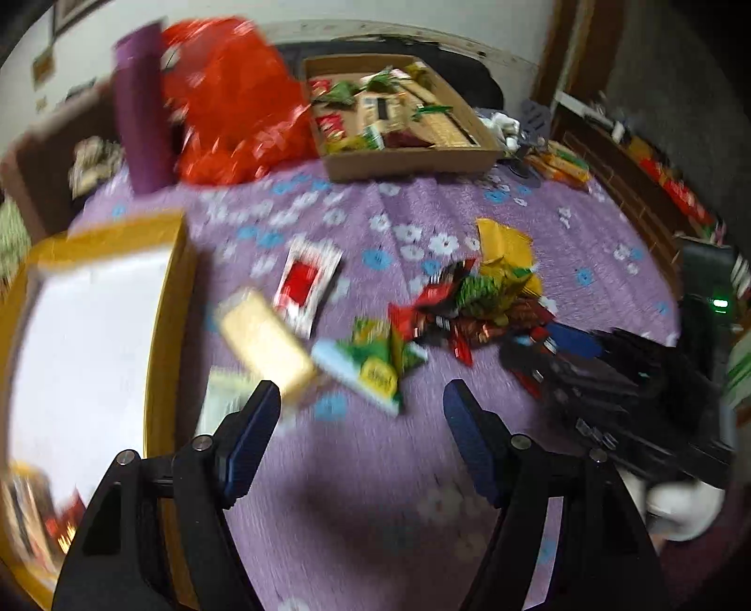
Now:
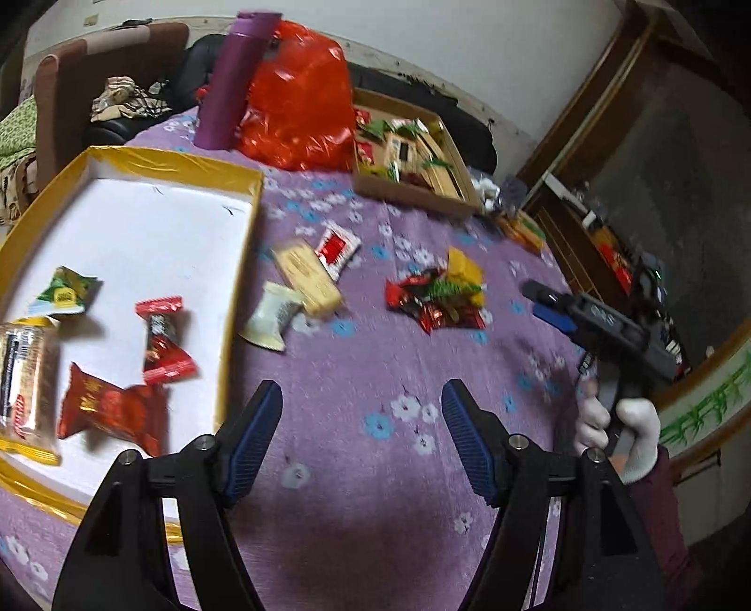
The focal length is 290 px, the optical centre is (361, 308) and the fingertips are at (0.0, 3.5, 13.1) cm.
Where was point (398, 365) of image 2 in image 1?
[423, 442]
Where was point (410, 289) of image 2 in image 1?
[427, 309]
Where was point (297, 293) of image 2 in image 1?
[251, 376]
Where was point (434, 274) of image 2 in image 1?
[459, 273]
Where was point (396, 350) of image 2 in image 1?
[418, 418]
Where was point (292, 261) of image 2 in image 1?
[240, 326]
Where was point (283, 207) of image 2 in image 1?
[234, 241]
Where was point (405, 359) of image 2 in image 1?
[434, 427]
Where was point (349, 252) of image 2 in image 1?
[325, 279]
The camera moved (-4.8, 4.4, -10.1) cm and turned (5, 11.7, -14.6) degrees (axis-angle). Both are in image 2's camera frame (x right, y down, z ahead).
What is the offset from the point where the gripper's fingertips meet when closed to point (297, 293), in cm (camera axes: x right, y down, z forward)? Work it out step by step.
In image 1: (251, 376)
Lens distortion: small
Corrected for the turn = (251, 376) rotated by (-5, -11.7, 14.6) degrees = (154, 370)
Shift in x = 154 - 297 = -143 px
Pixels from centre = 154 - 361 = -207 px
Depth = (focal length × move right - pixels from centre × move ahead) / shift = (290 × (-4.8) - (-207) × (-10.1)) / (-143) = (-1392 - 2090.7) / (-143) = -3482.7 / (-143) = 24.4 cm
Right of the camera = (x - centre x) × depth / focal length = (297 - 361) × 24.4 / 290 = -5.4 cm
Down from the camera = (y - centre y) × depth / focal length = (293 - 308) × 24.4 / 290 = -1.3 cm
From the fingertips = (right, down, depth) - fingertips = (-5.4, -1.3, 24.4) - (0.0, 3.5, 13.1) = (-5.4, -4.8, 11.3) cm
Between the fingers? no
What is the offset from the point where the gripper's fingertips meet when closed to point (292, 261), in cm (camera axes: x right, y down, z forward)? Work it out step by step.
In image 1: (240, 326)
Lens distortion: small
Corrected for the turn = (240, 326) rotated by (-5, -11.7, 14.6) degrees = (158, 312)
Shift in x = 158 - 292 = -134 px
Pixels from centre = 158 - 361 = -203 px
Depth = (focal length × move right - pixels from centre × move ahead) / shift = (290 × (-4.8) - (-203) × (-10.1)) / (-134) = (-1392 - 2050.3) / (-134) = -3442.3 / (-134) = 25.7 cm
Right of the camera ≈ -6.3 cm
Down from the camera ≈ -4.3 cm
From the fingertips = (right, down, depth) - fingertips = (-6.3, -4.3, 25.7) - (0.0, 3.5, 13.1) = (-6.3, -7.8, 12.6) cm
Between the fingers? no
